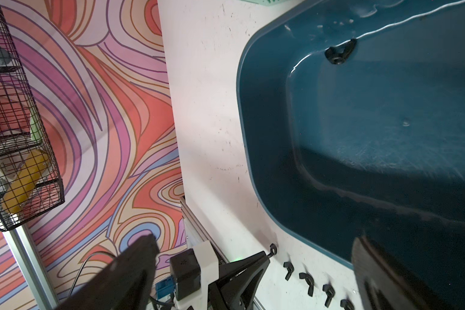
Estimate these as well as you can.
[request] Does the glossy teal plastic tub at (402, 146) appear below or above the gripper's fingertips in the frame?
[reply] above
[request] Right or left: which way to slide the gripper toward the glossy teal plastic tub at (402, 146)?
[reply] right
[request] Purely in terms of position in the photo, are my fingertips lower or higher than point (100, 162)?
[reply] lower
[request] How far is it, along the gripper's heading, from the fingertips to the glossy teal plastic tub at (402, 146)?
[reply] around 7.4 cm
